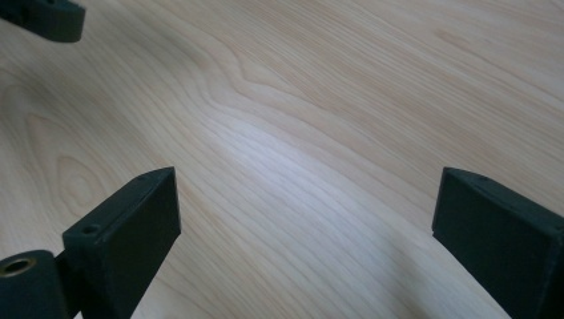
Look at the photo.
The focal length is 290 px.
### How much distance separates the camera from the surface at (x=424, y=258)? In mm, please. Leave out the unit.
125

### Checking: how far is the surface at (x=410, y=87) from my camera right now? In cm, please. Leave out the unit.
16.8

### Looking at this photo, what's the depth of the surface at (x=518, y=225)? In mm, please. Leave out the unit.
66

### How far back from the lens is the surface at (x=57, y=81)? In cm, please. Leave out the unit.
21.7

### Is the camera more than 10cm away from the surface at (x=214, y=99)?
yes

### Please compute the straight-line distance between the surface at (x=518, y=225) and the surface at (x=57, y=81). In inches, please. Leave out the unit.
11.0

